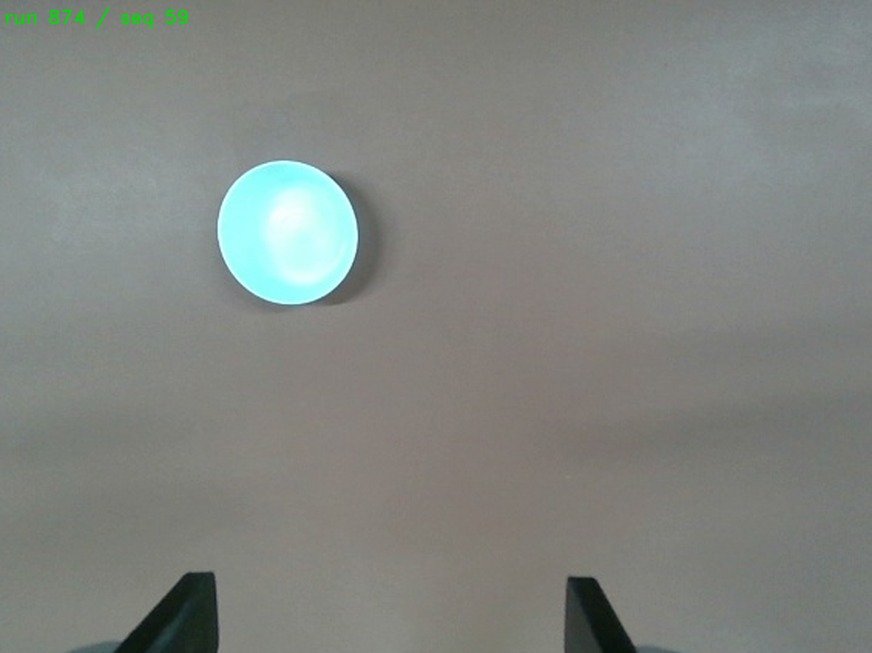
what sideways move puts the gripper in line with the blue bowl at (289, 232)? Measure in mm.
119 millimeters left.
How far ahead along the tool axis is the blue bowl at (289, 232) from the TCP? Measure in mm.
About 400 millimeters, forward only.
